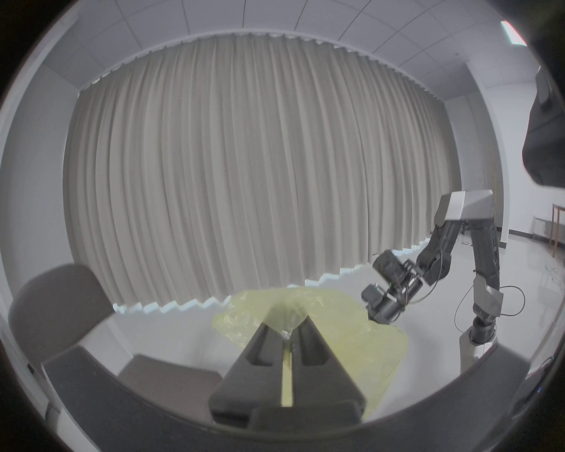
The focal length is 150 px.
Given the spot at <189, 214> and the spot at <358, 158>, the farther one from the lens is the spot at <358, 158>.
The camera sees the spot at <282, 257> at a depth of 1.35m.
The spot at <198, 304> and the spot at <293, 155> are 1.66m apart.
The distance between the lens and the spot at <198, 304> is 1.27m.
The photo places the spot at <293, 155> at a depth of 1.27m.
The spot at <380, 242> appears at a camera distance of 1.64m.
